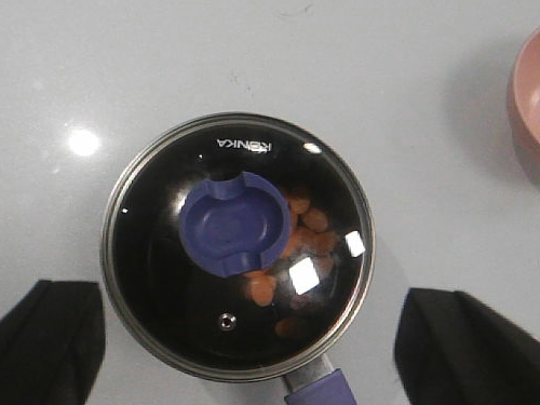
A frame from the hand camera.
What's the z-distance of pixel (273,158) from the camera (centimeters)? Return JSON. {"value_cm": 33.8}
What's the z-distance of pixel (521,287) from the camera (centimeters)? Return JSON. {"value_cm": 41.4}
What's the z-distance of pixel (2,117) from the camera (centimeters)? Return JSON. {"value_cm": 43.7}
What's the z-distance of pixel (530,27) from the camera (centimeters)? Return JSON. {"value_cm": 46.5}
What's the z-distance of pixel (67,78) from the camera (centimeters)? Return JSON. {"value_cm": 44.8}
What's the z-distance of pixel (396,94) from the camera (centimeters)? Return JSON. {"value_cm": 45.1}
